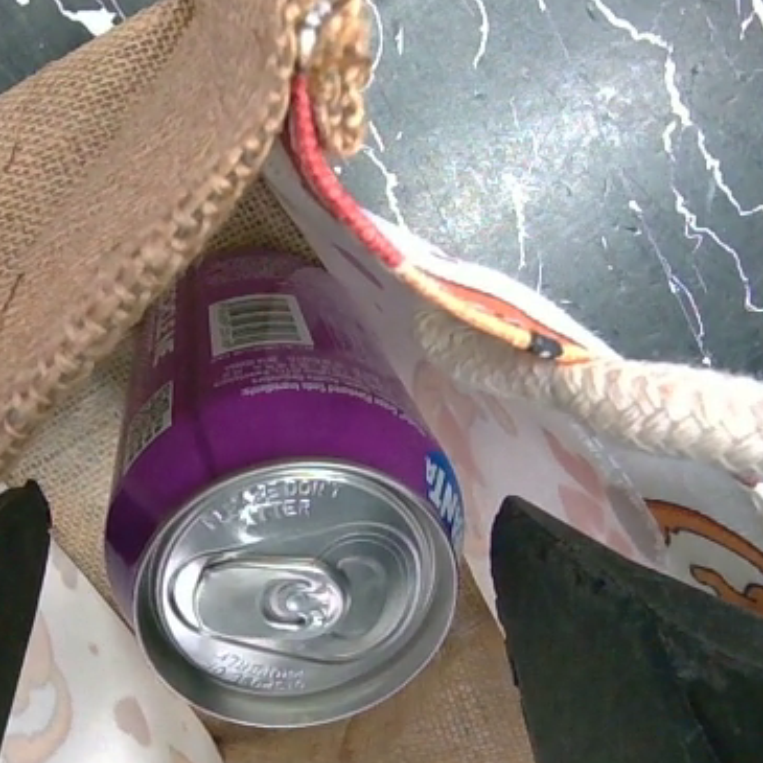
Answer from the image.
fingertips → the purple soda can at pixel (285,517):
2 centimeters
